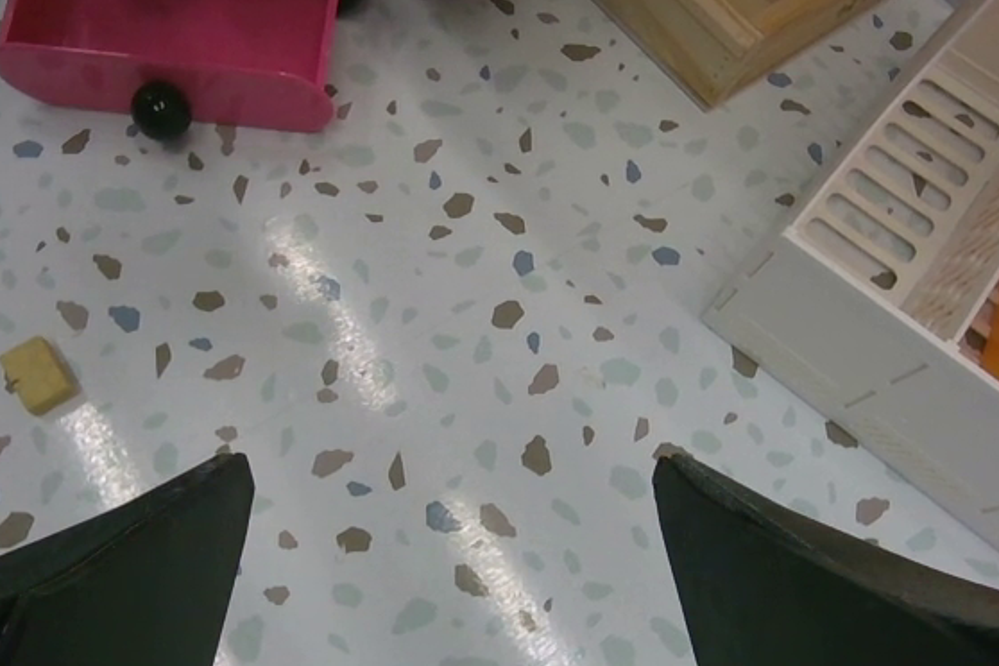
* **width of the round black knob at column 162, row 111 in scene:** 3 cm.
* **the tan cube at column 38, row 375 actual length:** 4 cm.
